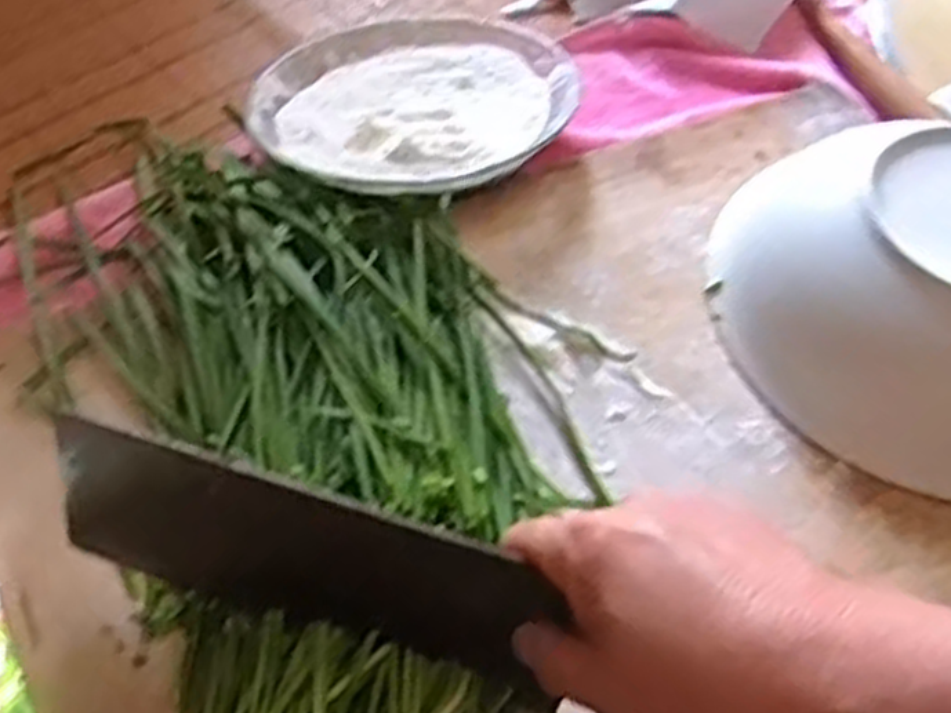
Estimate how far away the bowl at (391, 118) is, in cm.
62.4
